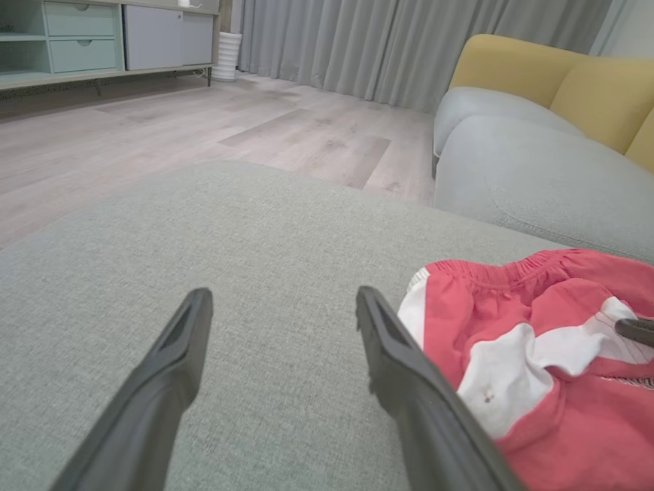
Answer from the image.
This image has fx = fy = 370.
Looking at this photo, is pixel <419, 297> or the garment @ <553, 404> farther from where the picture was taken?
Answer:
Pixel <419, 297>
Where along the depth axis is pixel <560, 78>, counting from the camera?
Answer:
243.5 cm
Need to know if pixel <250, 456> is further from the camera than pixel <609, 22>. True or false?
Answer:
False
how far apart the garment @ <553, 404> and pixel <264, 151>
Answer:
166.5 cm
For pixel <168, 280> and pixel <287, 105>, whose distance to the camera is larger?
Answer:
Pixel <287, 105>
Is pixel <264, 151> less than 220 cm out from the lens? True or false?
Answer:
True
